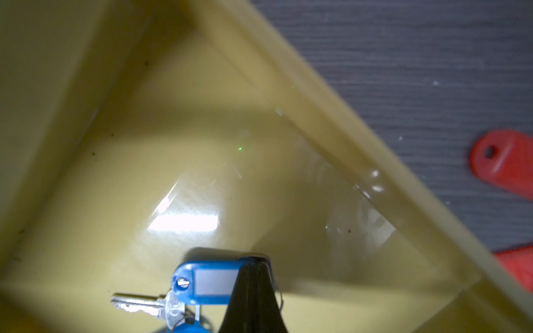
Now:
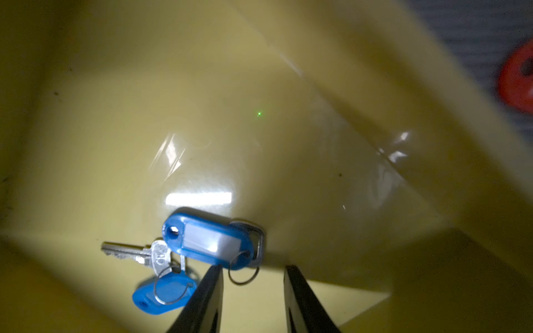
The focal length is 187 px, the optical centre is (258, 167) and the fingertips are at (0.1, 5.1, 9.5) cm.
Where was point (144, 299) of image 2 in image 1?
out of view
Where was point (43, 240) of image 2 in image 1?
[45, 292]
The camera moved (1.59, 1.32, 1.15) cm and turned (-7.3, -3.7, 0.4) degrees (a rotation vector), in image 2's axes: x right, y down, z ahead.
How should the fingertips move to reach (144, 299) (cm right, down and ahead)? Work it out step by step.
Same point in image 1: out of view, so can't triangulate
Estimated depth ≈ 11.7 cm
Right of the camera ≈ -7.1 cm
Down from the camera ≈ 7.7 cm
Offset = (right, down, depth) − fingertips = (-7.1, 7.7, 11.7) − (0.1, 5.1, 9.5) = (-7.2, 2.6, 2.2) cm
Would closing now pinch that exact spot? no
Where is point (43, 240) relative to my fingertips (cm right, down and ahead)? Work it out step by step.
Same point in image 1: (45, 292)
Lens distortion: small
Without the rotation = (45, 292) rotated by (7.3, 3.7, -0.4) degrees = (85, 255)
Shift in x = 85 − 43 = 42 px
Pixels from centre = 85 − 258 = -173 px
Depth = (focal length × move right − pixels from centre × move ahead) / shift = (187 × 1.59 − (-173) × 1.15) / 42 = (297.33 − (-198.95)) / 42 = 496.28 / 42 = 11.8 cm
Right of the camera ≈ -13.6 cm
Down from the camera ≈ 4.3 cm
Offset = (right, down, depth) − fingertips = (-13.6, 4.3, 11.8) − (0.1, 5.1, 9.5) = (-13.7, -0.8, 2.3) cm
Would closing now pinch that exact spot? no
